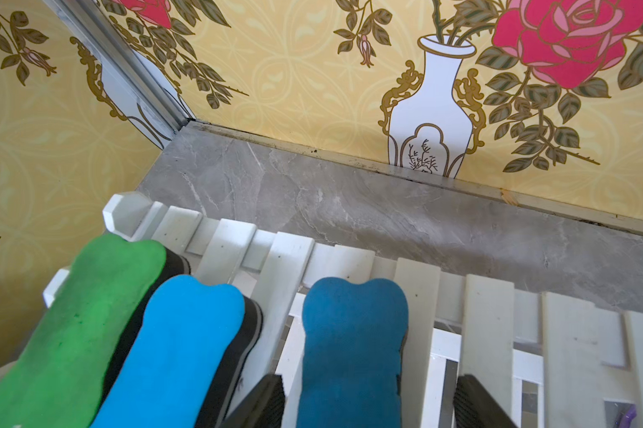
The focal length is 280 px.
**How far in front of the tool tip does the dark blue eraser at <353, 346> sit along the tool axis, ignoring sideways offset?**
That'd be 0.8 cm.

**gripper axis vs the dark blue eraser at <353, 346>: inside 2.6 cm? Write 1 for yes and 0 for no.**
1

